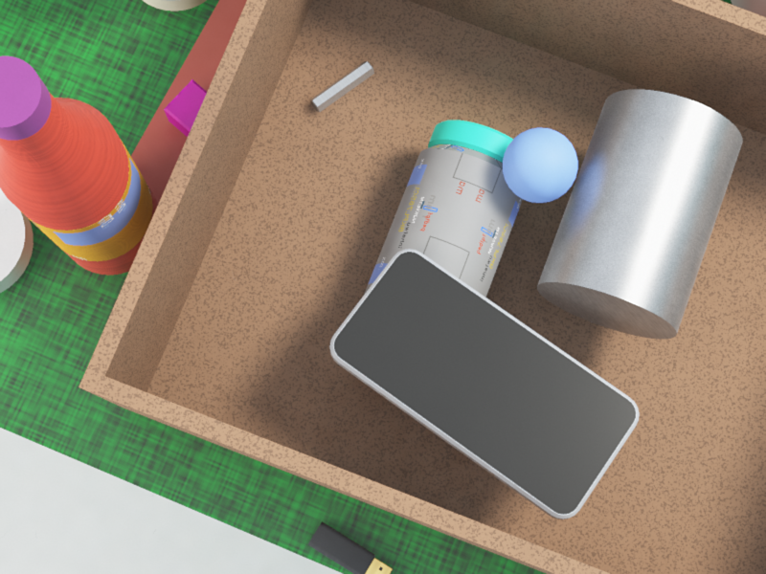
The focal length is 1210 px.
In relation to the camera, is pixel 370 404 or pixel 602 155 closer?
pixel 602 155

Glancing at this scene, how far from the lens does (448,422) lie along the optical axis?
2.015ft

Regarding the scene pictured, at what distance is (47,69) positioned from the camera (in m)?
0.727

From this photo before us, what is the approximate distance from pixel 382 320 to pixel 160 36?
240 mm

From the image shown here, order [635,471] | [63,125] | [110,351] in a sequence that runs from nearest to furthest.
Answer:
[63,125]
[110,351]
[635,471]

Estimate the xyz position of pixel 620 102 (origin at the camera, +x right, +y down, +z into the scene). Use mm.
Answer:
(126, -98, 644)

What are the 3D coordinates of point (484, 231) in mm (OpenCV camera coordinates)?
(55, -30, 654)

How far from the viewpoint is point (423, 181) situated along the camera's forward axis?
2.177ft

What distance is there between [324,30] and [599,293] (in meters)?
0.247

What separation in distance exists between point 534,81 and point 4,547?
3.609 feet

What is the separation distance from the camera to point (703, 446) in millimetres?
696

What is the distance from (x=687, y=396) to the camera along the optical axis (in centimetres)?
70.1

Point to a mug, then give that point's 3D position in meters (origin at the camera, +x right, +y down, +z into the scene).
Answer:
(642, 213), at (0.131, -0.037, 0.615)

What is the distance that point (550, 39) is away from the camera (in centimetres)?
71.7

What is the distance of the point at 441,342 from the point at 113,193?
18.1 centimetres

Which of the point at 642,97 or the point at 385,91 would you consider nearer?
the point at 642,97

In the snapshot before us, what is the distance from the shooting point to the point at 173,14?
0.736 m

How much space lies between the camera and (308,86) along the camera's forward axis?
72.7cm
